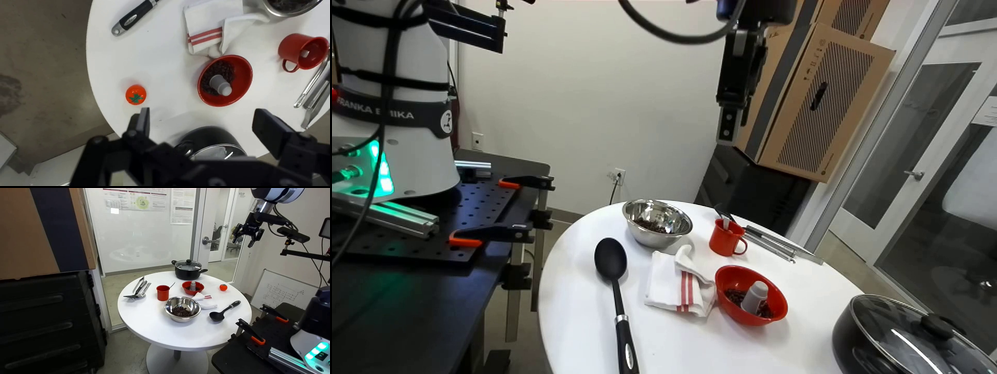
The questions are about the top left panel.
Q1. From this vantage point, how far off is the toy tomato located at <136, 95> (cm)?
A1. 53.0 centimeters, roughly.

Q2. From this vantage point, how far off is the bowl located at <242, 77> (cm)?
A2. 57.3 centimeters, roughly.

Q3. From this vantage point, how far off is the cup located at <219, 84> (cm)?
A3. 53.9 centimeters, roughly.

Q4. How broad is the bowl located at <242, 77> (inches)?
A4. The bowl located at <242, 77>: about 6.4 inches.

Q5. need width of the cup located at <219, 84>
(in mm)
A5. About 40 millimeters, judging by the image.

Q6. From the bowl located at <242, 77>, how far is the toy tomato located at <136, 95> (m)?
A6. It comes to 0.324 meters.

